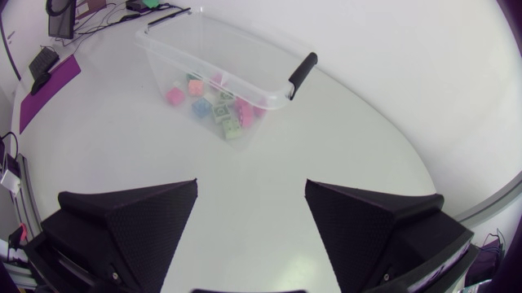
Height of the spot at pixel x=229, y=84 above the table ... 17.2 cm.
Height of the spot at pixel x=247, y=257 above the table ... 0.0 cm.
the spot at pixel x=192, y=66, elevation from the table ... 17.0 cm.
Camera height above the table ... 31.1 cm.
